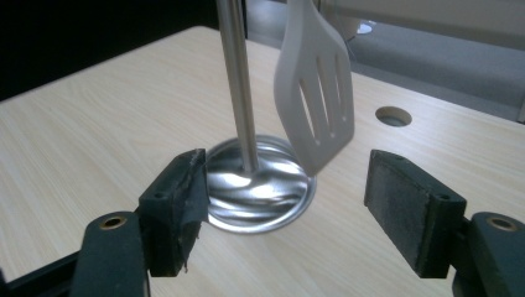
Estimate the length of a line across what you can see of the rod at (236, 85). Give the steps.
True size ≈ 1.7 cm
Endpoints: (229, 87), (249, 84)
Apparent size = √((249 - 229)² + (87 - 84)²) = 20 px
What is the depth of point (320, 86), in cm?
18.2
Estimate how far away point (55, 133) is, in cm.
39.9
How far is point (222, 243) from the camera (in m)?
0.26
